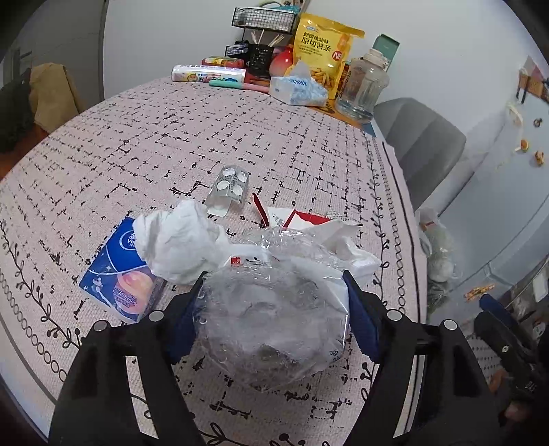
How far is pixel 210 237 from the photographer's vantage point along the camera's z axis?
0.12 m

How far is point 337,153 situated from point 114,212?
1.097 ft

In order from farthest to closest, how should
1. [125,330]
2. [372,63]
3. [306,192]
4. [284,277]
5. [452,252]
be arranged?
[452,252] > [372,63] > [306,192] > [284,277] > [125,330]

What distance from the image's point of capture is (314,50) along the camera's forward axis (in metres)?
0.49

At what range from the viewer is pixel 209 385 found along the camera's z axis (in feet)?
0.32

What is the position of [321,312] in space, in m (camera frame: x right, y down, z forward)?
(0.022, 0.042, 0.089)

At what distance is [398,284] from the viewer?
18.8 centimetres

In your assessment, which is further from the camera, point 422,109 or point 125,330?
point 422,109

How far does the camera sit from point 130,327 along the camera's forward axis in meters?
0.07

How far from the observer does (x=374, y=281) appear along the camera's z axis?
0.18 m

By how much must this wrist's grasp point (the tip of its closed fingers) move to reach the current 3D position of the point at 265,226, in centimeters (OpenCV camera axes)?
(-0.8, -2.9, 6.1)

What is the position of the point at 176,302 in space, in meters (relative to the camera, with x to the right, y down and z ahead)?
(-0.044, 0.037, 0.083)

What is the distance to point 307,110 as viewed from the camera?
1.505 ft

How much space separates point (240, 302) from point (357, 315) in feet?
0.18

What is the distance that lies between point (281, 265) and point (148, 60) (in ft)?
4.91

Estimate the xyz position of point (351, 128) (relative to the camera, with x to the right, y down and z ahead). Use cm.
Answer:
(18.8, -22.4, 45.8)

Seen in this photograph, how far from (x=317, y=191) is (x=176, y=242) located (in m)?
0.18

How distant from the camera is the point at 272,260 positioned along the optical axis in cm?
10.8

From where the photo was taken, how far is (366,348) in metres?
0.07

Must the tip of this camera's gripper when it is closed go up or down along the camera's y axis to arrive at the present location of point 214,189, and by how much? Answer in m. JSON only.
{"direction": "up", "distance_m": 0.061}

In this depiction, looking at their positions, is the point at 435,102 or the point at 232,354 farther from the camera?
the point at 435,102

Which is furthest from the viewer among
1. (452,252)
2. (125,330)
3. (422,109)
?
(452,252)

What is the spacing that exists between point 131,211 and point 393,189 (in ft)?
1.22

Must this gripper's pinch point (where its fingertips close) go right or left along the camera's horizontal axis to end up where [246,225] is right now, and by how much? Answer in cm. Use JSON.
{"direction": "left", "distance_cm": 2.5}

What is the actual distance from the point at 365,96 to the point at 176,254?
60.5 centimetres

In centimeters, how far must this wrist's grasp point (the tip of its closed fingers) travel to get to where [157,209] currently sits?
12.6

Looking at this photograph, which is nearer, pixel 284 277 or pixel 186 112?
pixel 284 277
